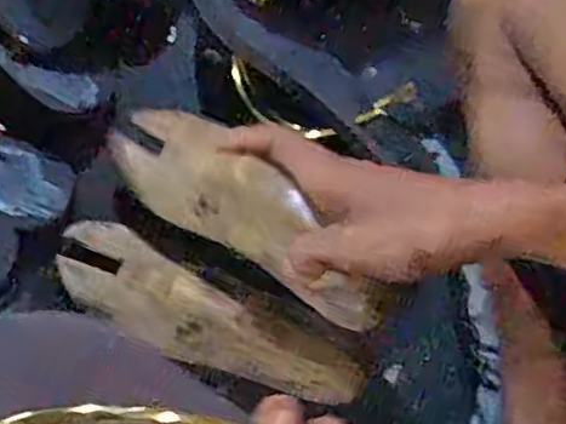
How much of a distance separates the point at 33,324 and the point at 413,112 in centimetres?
32.1

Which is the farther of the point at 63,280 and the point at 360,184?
the point at 63,280

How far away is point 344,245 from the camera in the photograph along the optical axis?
38.8 cm

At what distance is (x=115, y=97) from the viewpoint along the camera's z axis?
560mm

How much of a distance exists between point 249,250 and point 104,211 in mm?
146

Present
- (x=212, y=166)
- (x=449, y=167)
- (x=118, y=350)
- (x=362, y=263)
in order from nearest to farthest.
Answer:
1. (x=362, y=263)
2. (x=212, y=166)
3. (x=118, y=350)
4. (x=449, y=167)

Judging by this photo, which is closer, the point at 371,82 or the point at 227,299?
the point at 227,299

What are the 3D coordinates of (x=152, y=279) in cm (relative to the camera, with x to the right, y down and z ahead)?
(-9.2, 4.7, 51.9)

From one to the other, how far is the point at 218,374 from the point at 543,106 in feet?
0.928

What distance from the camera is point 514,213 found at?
1.252 ft

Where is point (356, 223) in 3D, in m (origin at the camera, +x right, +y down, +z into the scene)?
(0.039, 0.006, 0.391)

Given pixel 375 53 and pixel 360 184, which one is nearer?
pixel 360 184

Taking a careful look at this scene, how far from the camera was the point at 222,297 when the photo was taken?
0.489 meters

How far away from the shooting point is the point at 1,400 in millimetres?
491

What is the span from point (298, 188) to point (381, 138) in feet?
0.591

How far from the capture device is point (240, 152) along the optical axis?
0.451 metres

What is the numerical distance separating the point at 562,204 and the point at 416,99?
0.662ft

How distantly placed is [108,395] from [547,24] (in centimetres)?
38.1

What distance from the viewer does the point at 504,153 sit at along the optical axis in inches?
20.12

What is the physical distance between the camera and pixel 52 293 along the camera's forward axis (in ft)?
1.743

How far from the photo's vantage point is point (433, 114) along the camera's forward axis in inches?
22.25

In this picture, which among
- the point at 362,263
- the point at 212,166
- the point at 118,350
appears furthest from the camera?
the point at 118,350

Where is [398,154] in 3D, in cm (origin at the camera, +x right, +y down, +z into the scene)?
(8.9, -4.5, 58.3)
